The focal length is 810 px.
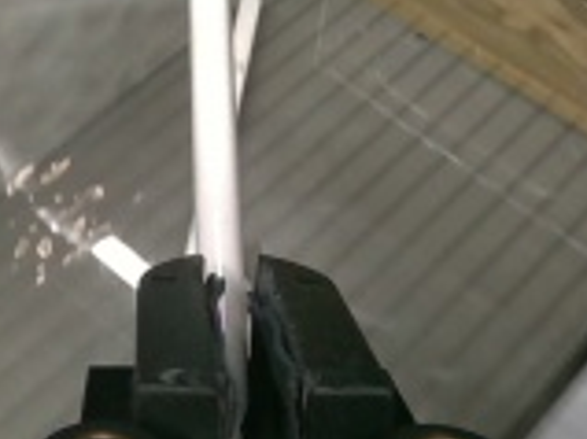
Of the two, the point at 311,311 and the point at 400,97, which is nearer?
the point at 311,311

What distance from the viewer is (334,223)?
0.244 meters

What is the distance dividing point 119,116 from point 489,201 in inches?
4.58

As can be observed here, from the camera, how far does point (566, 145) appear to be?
0.265m

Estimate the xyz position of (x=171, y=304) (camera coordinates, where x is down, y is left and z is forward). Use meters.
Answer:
(0.009, 0.014, 0.088)

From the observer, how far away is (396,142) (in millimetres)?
261

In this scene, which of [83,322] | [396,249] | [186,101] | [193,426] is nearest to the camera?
[193,426]

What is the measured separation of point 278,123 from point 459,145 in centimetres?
5.6

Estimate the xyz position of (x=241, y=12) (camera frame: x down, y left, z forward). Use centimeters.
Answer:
(-6.9, 1.8, 27.6)

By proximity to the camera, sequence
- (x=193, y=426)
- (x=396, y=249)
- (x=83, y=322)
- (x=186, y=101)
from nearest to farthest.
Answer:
(x=193, y=426)
(x=83, y=322)
(x=396, y=249)
(x=186, y=101)

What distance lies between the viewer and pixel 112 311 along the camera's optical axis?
0.733ft

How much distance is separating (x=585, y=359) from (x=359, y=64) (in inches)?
4.51

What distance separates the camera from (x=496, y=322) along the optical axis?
0.233 metres

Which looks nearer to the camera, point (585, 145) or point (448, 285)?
point (448, 285)

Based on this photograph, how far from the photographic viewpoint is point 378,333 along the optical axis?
0.747ft

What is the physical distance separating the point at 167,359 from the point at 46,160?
18.5cm

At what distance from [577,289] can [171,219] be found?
0.381ft

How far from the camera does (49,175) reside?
0.799 feet

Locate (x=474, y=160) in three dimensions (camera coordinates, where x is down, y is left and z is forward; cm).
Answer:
(-1.8, -5.3, 26.0)

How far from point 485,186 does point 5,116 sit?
14.4 cm

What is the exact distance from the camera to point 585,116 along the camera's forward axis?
27.1 cm

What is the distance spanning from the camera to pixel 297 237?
24.0cm
